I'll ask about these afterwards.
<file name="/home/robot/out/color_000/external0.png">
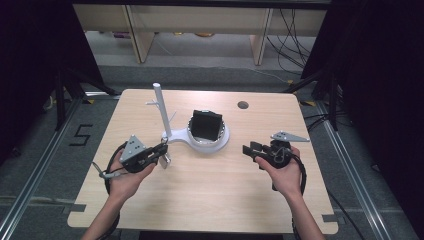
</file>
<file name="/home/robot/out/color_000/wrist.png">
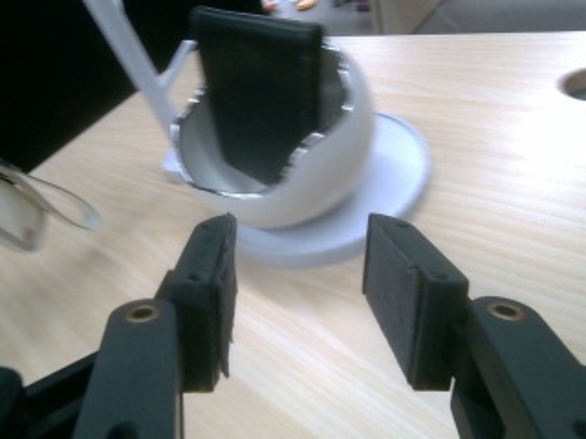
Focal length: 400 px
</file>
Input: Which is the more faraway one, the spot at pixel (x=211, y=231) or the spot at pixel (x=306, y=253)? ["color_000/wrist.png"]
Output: spot at pixel (x=306, y=253)
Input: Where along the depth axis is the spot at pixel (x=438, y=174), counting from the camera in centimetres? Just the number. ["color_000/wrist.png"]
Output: 29.1
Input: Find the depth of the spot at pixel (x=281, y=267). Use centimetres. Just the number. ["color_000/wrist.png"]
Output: 27.2
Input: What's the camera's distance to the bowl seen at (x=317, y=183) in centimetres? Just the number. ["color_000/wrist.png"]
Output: 22.6
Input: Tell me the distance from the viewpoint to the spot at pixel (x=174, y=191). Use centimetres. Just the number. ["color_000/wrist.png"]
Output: 37.4
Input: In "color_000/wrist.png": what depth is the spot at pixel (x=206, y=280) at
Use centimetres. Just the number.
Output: 7.0
